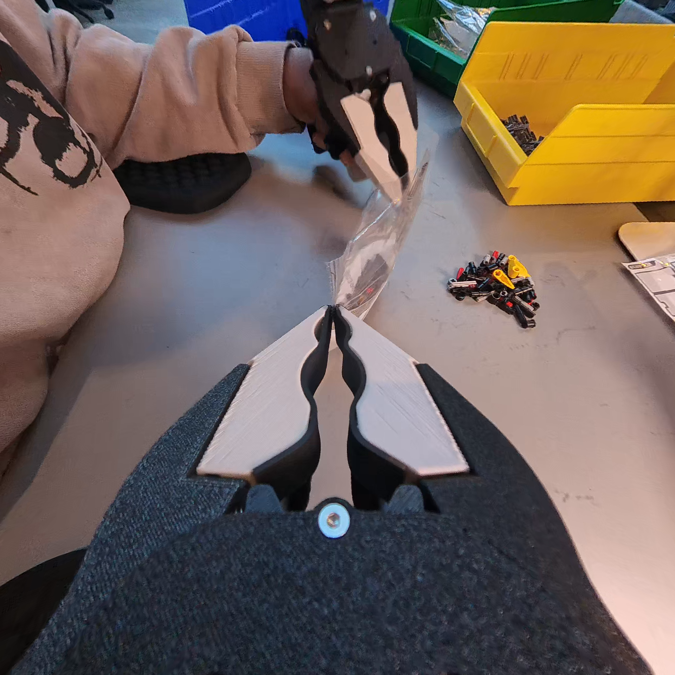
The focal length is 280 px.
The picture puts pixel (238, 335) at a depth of 23.3cm.
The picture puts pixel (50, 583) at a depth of 13.9cm.
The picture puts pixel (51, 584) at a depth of 13.9cm.
